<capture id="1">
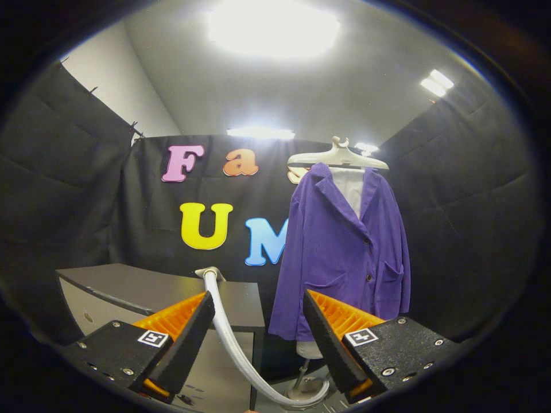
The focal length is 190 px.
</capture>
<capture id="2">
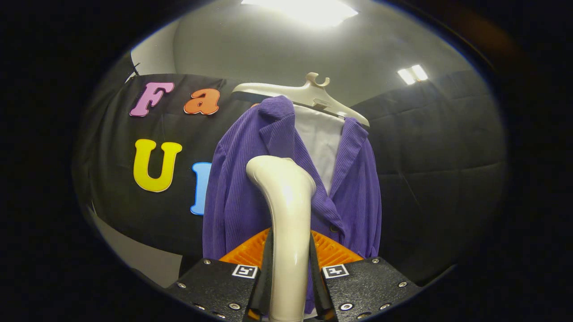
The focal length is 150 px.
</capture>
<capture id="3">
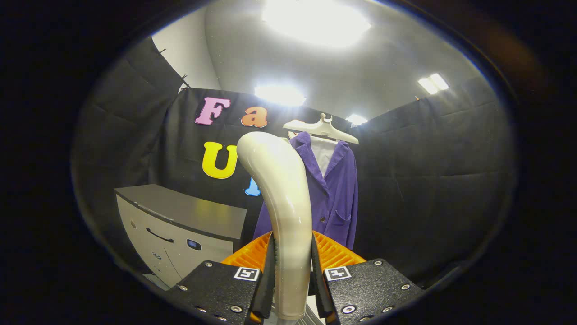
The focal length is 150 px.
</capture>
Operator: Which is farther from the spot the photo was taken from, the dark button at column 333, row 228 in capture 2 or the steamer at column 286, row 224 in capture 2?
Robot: The dark button.
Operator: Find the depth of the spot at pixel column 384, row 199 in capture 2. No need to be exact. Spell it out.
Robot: Sixty centimetres.
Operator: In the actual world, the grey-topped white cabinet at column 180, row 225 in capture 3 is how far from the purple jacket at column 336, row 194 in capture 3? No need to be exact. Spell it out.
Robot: Fifty-seven centimetres.
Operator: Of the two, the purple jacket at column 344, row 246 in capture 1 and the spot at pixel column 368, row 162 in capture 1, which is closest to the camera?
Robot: The purple jacket at column 344, row 246 in capture 1.
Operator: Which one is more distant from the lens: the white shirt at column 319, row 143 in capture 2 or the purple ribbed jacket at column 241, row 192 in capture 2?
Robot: The white shirt.
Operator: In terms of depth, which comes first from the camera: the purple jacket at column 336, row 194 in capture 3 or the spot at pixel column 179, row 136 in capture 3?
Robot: The purple jacket at column 336, row 194 in capture 3.
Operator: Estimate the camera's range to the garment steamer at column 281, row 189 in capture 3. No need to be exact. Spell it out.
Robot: Twelve centimetres.
